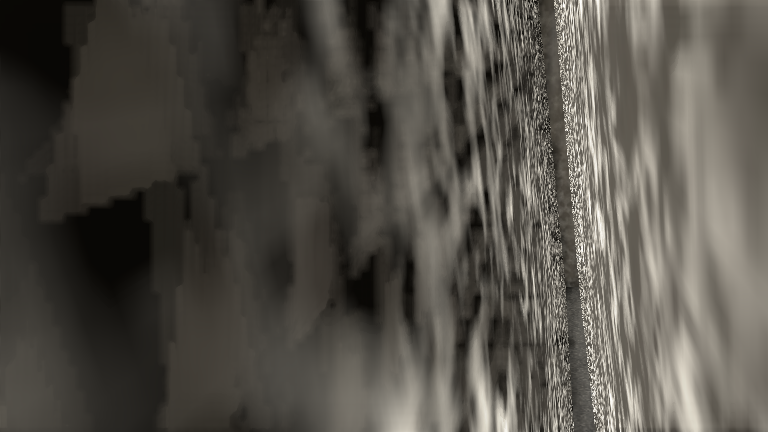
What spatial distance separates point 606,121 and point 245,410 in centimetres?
35.5

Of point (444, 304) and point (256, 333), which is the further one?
point (444, 304)

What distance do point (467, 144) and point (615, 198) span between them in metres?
0.13

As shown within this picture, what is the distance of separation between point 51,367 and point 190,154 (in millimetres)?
33

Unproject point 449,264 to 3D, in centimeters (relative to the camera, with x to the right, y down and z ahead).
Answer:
(2.8, 2.0, 22.5)

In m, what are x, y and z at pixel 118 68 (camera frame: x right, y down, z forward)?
(-0.031, -0.017, 0.063)

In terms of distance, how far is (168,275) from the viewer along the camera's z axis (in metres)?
0.07

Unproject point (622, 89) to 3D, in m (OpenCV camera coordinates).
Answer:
(0.120, -0.063, 0.268)

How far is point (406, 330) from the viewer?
6.33 inches

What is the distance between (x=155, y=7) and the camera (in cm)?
7.0

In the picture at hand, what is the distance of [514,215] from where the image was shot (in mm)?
522

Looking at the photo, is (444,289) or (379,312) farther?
(444,289)

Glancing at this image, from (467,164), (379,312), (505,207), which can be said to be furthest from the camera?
(505,207)

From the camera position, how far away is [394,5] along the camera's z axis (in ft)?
0.59

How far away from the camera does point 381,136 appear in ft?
0.51

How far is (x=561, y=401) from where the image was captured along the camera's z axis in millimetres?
1214

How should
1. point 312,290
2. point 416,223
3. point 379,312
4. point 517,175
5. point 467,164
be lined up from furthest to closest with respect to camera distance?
point 517,175, point 467,164, point 416,223, point 379,312, point 312,290

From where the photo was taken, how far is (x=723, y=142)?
0.11m

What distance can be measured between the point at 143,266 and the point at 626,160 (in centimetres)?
26.7

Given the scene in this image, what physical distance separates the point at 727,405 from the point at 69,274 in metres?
0.14

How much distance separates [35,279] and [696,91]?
0.448 feet

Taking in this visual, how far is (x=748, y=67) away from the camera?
92 mm

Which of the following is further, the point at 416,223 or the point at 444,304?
the point at 444,304
